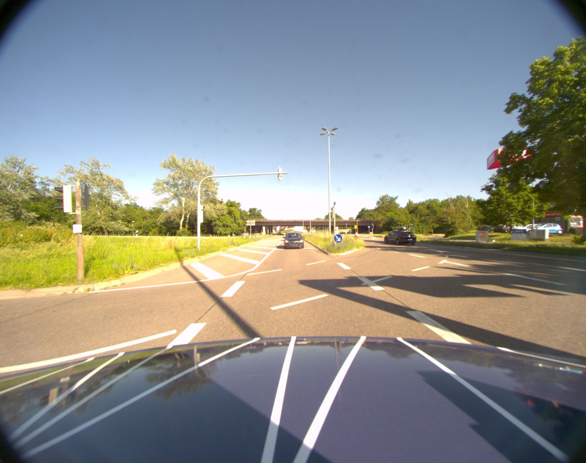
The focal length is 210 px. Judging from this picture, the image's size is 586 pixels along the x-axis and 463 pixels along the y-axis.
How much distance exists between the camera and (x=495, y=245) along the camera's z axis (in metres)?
19.6

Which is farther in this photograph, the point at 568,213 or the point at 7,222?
the point at 7,222

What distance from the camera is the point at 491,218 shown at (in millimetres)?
28942

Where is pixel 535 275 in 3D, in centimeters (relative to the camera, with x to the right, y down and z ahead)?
(866, 148, 739)

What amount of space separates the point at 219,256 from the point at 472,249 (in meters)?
21.2

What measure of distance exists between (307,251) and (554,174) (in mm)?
22472

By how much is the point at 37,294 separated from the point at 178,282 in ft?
11.0

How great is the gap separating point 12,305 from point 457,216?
1966 inches

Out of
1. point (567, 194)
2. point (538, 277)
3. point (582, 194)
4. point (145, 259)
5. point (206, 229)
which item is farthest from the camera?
point (206, 229)

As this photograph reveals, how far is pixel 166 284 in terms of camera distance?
683cm

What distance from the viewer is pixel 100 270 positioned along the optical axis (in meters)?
7.27

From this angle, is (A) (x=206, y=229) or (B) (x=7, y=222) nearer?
(B) (x=7, y=222)

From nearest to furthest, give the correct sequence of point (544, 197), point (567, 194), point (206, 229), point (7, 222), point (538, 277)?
point (538, 277), point (567, 194), point (544, 197), point (7, 222), point (206, 229)

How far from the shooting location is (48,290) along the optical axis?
5858 millimetres

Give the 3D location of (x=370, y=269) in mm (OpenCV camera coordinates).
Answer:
(3087, 1448, 8320)

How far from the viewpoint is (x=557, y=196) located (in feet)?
57.1

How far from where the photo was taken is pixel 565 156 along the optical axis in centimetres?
1470

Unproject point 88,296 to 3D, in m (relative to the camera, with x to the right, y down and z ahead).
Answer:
(-5.75, 1.74, 5.76)

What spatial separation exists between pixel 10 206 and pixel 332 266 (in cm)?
4149

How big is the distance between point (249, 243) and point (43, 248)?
56.7 ft

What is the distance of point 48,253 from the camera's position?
34.4 ft

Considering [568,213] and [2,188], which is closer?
[568,213]

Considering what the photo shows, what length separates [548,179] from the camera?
1990 cm
